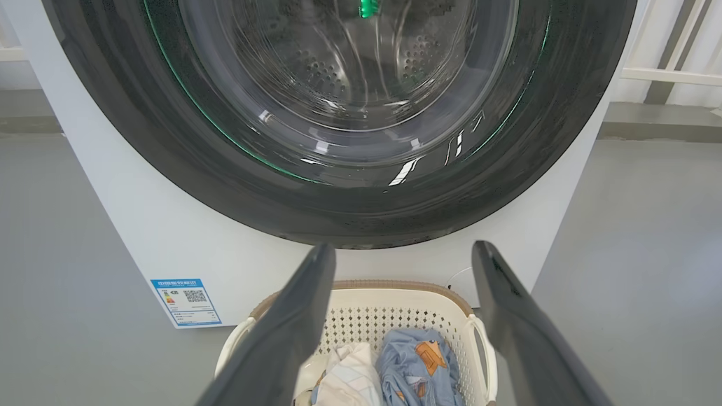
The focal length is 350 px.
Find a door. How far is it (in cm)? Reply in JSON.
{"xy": [343, 215], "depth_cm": 38.3}
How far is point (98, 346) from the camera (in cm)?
50.1
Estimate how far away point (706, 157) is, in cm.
120.6
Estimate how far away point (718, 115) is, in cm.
137.1
